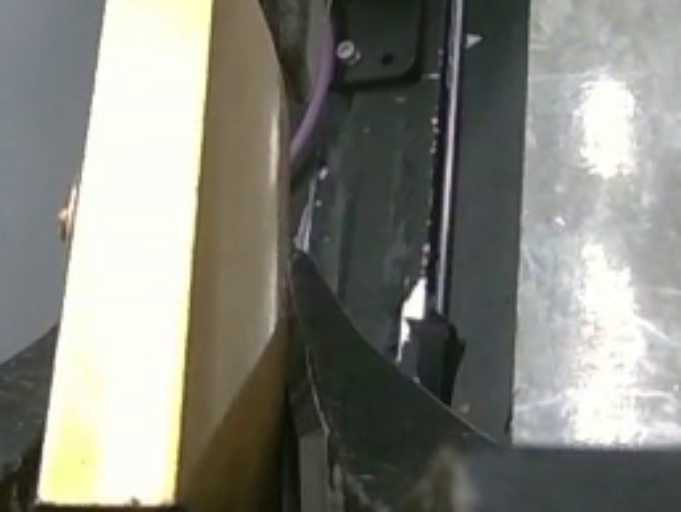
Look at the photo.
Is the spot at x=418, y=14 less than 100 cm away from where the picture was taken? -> yes
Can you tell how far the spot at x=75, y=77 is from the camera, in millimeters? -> The camera is 627 mm from the spot at x=75, y=77.
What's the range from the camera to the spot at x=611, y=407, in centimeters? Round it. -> Somewhere near 42 cm.
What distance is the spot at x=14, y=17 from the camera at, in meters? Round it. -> Somewhere near 0.67 m.
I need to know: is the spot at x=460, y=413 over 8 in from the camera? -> yes
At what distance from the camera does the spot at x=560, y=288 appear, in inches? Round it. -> It's roughly 18 in from the lens.
